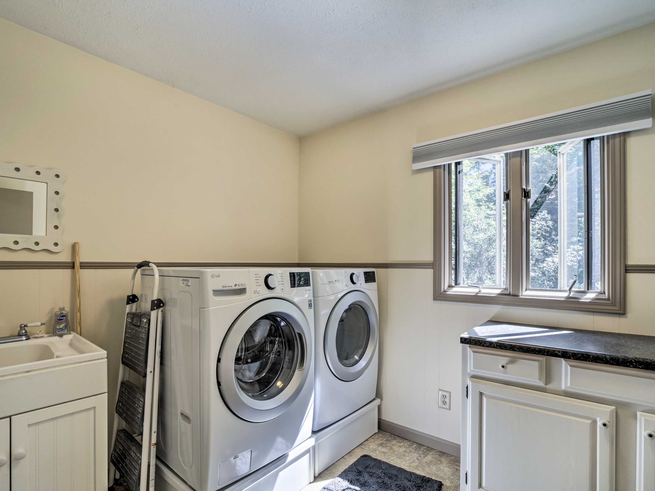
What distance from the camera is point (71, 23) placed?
1707 millimetres

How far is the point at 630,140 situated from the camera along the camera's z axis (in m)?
1.78

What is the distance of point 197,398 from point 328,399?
0.85 metres

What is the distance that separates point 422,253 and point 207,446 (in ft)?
5.63

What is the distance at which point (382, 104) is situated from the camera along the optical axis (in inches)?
102

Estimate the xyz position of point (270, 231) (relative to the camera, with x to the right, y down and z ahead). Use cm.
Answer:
(-49, -11, 293)

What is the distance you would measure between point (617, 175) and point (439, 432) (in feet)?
5.93

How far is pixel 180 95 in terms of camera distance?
233cm

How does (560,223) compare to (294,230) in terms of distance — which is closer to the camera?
(560,223)

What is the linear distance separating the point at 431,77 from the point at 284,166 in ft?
4.54

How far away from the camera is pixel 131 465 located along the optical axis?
1.59 meters

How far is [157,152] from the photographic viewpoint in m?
2.19

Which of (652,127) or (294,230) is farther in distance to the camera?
(294,230)

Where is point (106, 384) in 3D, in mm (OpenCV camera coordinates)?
(-925, 581, 1387)

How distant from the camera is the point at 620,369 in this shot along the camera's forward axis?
4.34ft

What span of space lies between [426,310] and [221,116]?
79.8 inches

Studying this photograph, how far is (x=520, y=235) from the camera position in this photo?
2083 millimetres

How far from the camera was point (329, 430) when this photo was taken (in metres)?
2.02

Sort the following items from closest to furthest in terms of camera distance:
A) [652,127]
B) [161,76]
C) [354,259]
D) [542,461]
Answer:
[542,461] < [652,127] < [161,76] < [354,259]

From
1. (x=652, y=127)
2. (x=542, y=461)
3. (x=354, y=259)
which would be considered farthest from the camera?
(x=354, y=259)

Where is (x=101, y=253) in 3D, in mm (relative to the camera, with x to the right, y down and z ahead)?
(-1290, 50, 1923)

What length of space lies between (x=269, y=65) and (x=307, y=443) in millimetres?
2175
